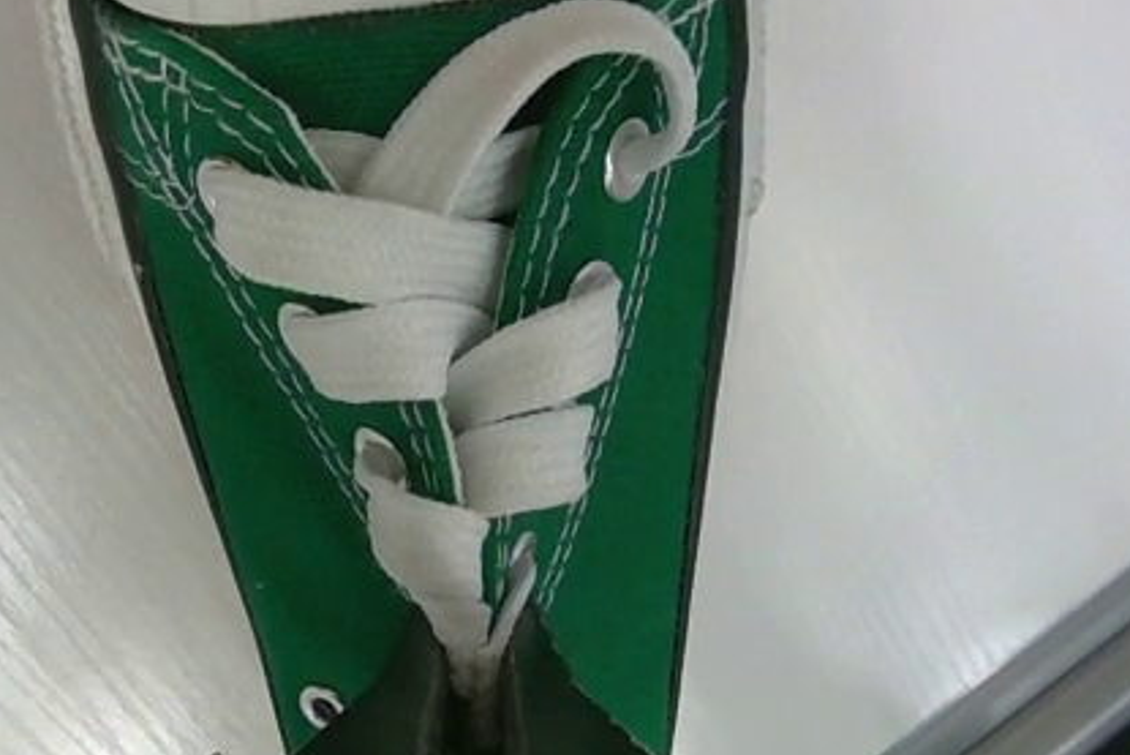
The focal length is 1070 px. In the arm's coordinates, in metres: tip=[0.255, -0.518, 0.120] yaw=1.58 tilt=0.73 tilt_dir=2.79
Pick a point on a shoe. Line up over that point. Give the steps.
Shoe: pixel (412, 110)
Where the gripper would land: (345, 480)
Error right in the image ≈ -0.014 m (measured in the arm's xy plane; from this camera angle, the point appears right of the landing spot)
Error up in the image ≈ 0.064 m
Image right, in the arm's axes = (cos(yaw), sin(yaw)) = (cos(1.58), sin(1.58)) = (-0.009, 1.000)
Image up, in the arm's axes = (-sin(yaw), cos(yaw)) = (-1.000, -0.009)
Move = error right × image right + error up × image up = -0.014 × (-0.009, 1.000) + 0.064 × (-1.000, -0.009) = (-0.064, -0.015) m
New position = tip + move = (0.255, -0.518) + (-0.064, -0.015) = (0.191, -0.533) m
Distance to move = √((-0.064)² + (-0.015)²) = 0.066 m
Lined up before moving (within 0.02 m)? 0.066 ≥ 0.02, so no
